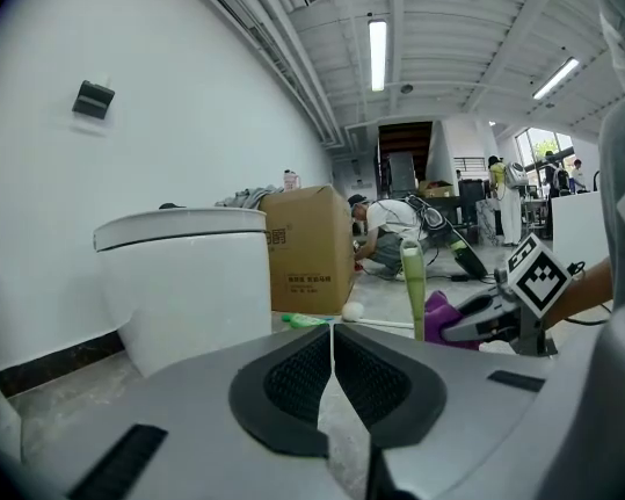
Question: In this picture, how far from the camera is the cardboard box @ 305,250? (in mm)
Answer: 874 mm

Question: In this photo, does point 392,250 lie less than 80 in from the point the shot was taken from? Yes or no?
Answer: yes

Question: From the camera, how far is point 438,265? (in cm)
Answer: 150.9 cm

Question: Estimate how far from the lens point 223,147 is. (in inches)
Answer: 45.0 in

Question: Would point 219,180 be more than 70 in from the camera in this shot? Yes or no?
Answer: no

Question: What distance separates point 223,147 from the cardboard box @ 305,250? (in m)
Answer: 1.035 m

